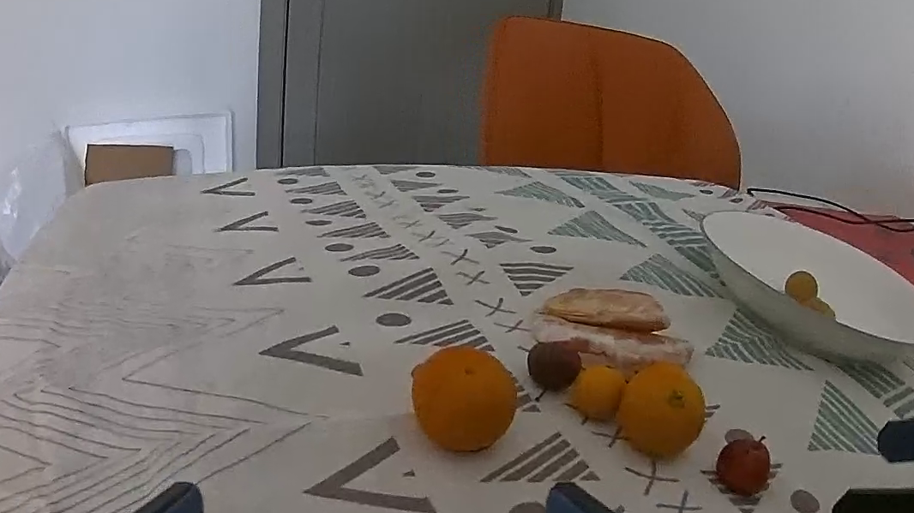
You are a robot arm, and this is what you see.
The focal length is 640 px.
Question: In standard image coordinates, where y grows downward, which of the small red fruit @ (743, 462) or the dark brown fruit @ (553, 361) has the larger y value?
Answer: The small red fruit

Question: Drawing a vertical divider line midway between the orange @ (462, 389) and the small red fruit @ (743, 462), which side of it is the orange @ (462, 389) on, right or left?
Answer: Left

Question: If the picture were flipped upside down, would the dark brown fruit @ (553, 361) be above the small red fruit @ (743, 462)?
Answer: No

